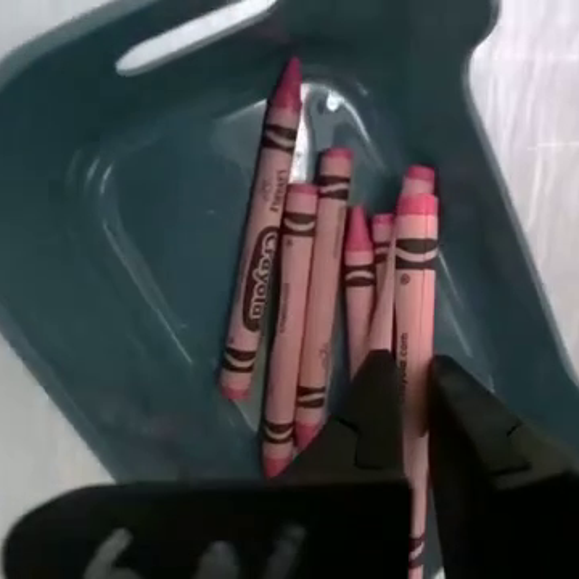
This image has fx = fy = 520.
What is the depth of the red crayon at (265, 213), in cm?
14.4
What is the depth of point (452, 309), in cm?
18.4
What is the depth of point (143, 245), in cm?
14.2
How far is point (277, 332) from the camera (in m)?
0.153
